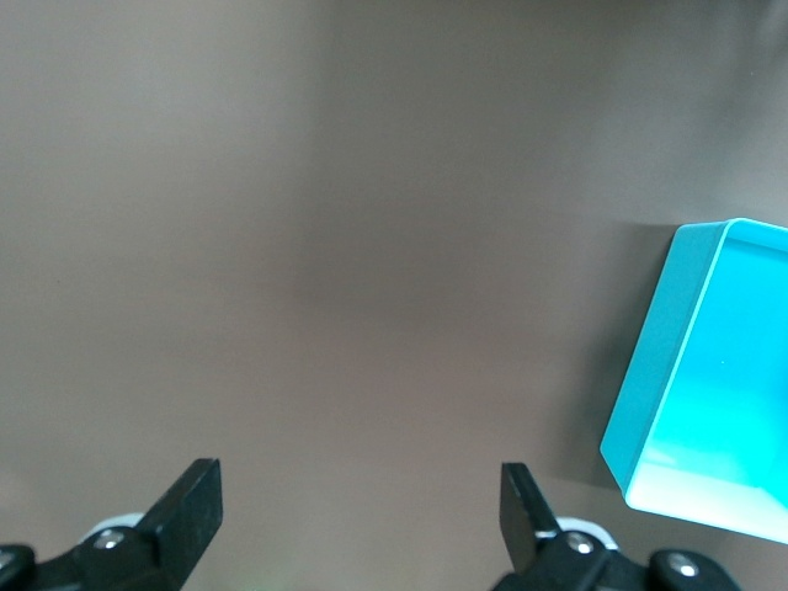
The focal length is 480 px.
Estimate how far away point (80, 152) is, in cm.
54.1
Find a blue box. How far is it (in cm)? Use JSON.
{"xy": [696, 436], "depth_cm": 60.3}
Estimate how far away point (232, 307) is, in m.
0.575
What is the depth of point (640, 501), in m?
0.518
